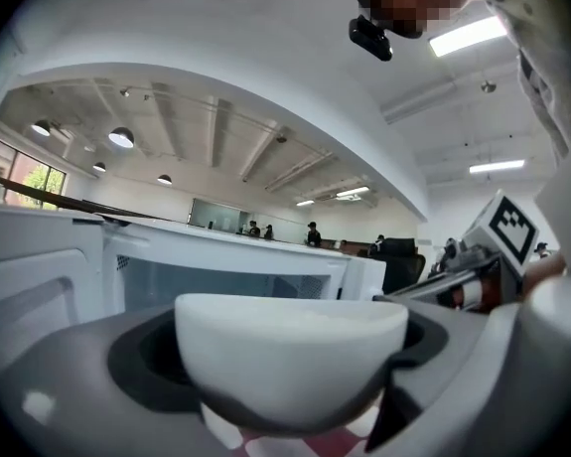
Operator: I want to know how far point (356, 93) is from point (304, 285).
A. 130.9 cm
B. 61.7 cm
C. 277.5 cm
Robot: C
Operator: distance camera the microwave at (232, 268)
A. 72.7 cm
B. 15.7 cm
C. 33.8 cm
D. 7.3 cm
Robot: B
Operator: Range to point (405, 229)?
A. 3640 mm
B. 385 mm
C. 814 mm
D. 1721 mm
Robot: A
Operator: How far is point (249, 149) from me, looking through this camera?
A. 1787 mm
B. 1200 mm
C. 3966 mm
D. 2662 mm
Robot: C
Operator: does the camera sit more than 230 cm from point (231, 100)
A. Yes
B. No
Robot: B
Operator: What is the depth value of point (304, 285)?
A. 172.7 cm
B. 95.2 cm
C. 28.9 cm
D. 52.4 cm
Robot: C
